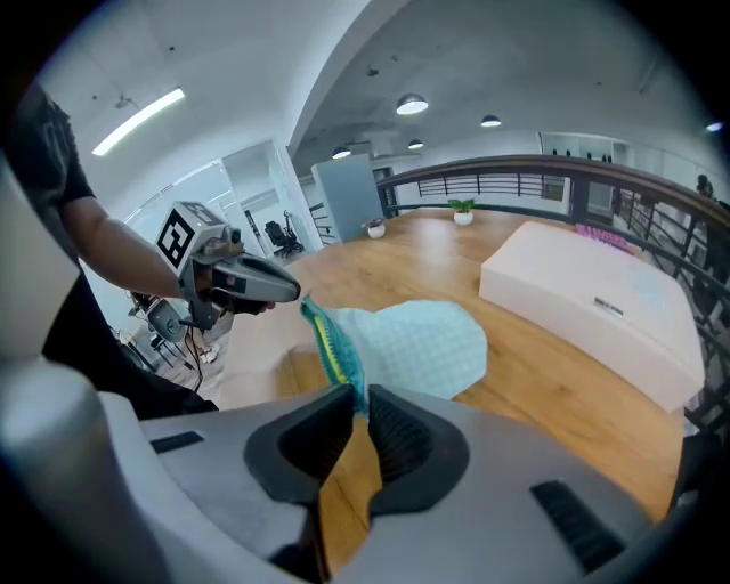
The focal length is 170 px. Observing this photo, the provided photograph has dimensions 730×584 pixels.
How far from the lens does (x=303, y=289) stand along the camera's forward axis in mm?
439

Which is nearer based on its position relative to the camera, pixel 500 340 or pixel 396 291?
pixel 500 340

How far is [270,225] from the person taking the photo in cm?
463.5

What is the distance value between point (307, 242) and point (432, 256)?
11.807 feet

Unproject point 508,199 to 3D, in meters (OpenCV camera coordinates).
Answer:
(4.394, -3.059, 3.936)

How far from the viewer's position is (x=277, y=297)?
194 mm

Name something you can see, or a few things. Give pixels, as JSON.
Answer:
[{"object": "pouch", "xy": [421, 342]}]

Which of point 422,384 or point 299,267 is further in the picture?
point 299,267

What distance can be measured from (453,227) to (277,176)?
390.4cm

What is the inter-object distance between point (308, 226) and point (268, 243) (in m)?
2.794

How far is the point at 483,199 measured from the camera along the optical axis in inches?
182.72

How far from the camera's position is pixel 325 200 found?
1.973 feet

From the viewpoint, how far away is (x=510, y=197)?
3873mm

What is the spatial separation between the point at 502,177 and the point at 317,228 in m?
5.737

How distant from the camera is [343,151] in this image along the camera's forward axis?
149.91 inches

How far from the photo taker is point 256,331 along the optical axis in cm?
34.2

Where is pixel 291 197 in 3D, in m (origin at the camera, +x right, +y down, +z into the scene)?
(-1.371, -1.889, 2.814)
